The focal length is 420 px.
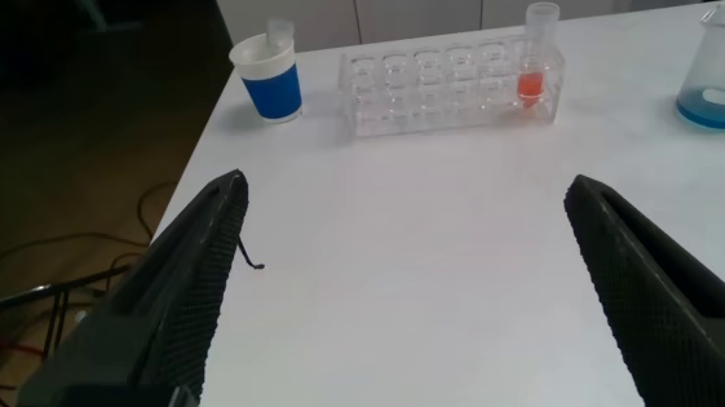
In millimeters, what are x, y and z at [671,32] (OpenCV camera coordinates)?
(423, -234, 560)

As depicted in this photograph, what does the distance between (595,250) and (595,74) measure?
1.670ft

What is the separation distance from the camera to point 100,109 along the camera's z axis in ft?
7.495

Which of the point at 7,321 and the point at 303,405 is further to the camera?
the point at 7,321

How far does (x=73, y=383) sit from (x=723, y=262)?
421 mm

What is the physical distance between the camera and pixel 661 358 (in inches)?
3.13

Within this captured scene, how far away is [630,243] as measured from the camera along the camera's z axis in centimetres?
9.0

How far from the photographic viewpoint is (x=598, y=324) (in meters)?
0.307

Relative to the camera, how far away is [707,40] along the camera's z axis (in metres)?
0.394

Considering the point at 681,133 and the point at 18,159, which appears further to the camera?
the point at 18,159

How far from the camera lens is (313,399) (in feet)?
0.996

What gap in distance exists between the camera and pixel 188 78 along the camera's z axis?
236.7 centimetres

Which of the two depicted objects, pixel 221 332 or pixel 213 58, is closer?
pixel 221 332

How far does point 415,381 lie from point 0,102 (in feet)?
10.543

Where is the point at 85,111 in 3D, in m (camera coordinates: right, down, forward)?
(-1.515, -0.504, 2.284)

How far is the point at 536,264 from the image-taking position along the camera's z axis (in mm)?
350

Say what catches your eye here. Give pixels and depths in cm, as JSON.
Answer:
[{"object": "red tube", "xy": [538, 54], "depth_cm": 43.8}]

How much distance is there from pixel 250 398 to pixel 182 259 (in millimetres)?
267
